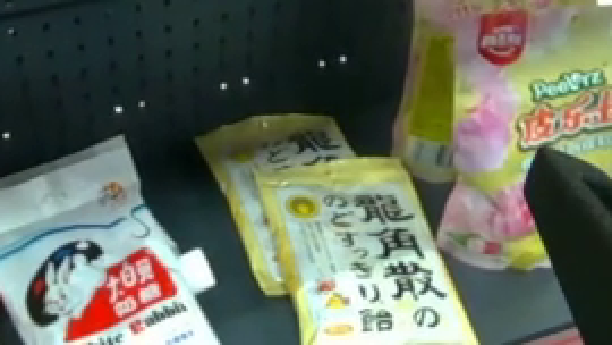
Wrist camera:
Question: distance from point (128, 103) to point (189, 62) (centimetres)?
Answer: Approx. 6.1 cm.

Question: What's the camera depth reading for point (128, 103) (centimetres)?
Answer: Approx. 61.2 cm.

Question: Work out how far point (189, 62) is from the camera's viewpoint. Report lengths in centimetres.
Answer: Approx. 61.6 cm.

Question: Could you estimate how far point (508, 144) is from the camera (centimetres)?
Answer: Approx. 54.5 cm.

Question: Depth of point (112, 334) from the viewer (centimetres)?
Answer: Approx. 48.1 cm.

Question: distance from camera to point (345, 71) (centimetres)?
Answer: Approx. 70.3 cm.

